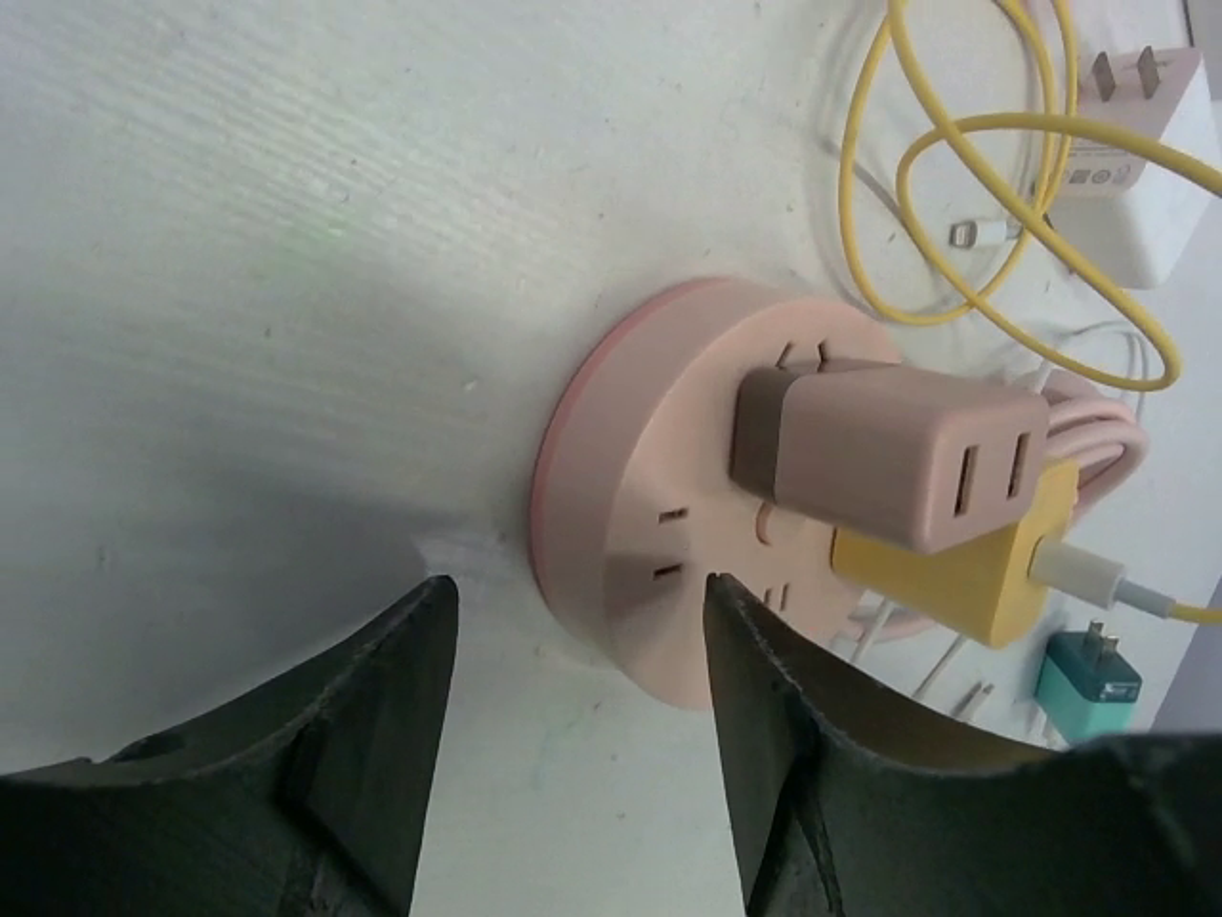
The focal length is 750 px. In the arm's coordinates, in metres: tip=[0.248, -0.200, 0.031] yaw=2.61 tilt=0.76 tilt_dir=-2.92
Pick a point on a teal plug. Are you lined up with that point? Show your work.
Teal plug: pixel (1089, 688)
Spot straight below the gripper: (582, 587)
Offset right in the image ~ 0.288 m
Offset up in the image ~ -0.147 m
Image right, in the arm's axes = (cos(yaw), sin(yaw)) = (cos(2.61), sin(2.61)) = (-0.862, 0.507)
Image up, in the arm's axes = (-sin(yaw), cos(yaw)) = (-0.507, -0.862)
Move = offset right * image right + offset up * image up = 0.288 * (-0.862, 0.507) + (-0.147) * (-0.507, -0.862) = (-0.174, 0.273) m
New position = tip + move = (0.248, -0.200) + (-0.174, 0.273) = (0.074, 0.073) m
Length of the move = sqrt((-0.174)**2 + 0.273**2) = 0.324 m
Lined up (within 0.02 m)? 0.324 >= 0.02, so no
